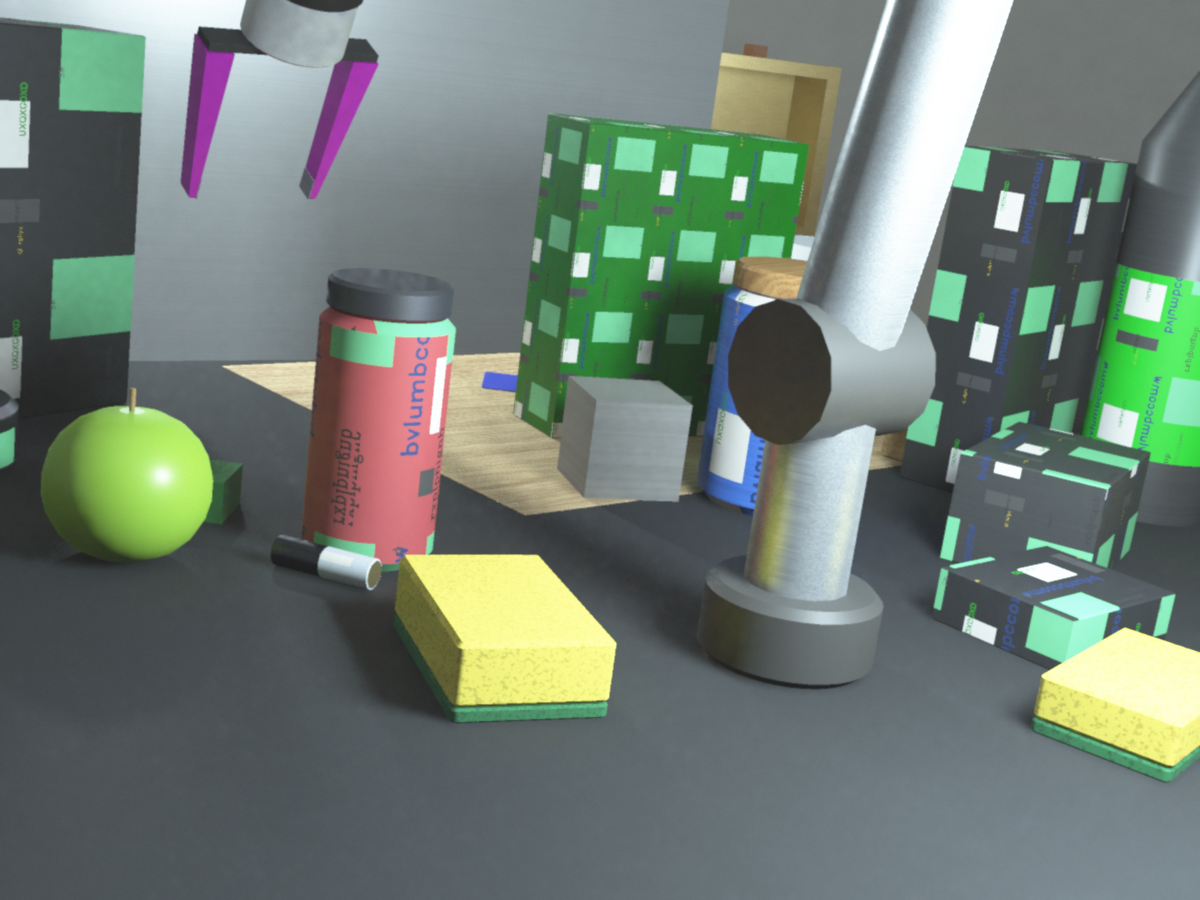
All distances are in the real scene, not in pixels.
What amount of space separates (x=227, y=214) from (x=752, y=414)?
0.850 metres

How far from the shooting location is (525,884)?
0.482m

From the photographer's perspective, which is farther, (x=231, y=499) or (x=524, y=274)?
(x=524, y=274)

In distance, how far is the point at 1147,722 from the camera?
2.019ft

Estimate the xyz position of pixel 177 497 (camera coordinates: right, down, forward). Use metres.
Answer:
(-0.183, 0.021, 0.678)

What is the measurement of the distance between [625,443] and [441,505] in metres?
0.114

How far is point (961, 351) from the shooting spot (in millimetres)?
988

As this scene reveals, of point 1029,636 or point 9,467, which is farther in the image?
point 9,467

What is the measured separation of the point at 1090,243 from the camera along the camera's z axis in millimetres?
1018

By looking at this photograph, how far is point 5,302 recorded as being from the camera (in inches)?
34.27

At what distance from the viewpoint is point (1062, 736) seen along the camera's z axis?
2.095ft

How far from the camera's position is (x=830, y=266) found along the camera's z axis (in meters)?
0.627

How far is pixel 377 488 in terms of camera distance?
0.714 m

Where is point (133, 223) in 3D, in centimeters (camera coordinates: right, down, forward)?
(-27.7, -13.5, 93.2)

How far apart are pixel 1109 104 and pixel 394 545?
119.40 inches

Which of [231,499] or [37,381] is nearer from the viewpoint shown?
[231,499]

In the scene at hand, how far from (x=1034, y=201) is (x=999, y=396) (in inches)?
4.77
